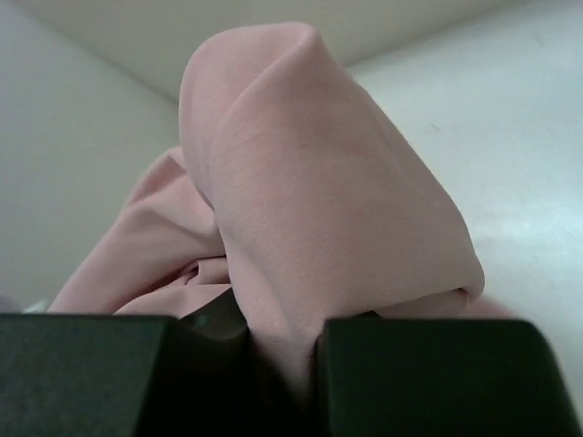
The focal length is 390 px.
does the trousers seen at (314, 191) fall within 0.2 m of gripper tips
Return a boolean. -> true
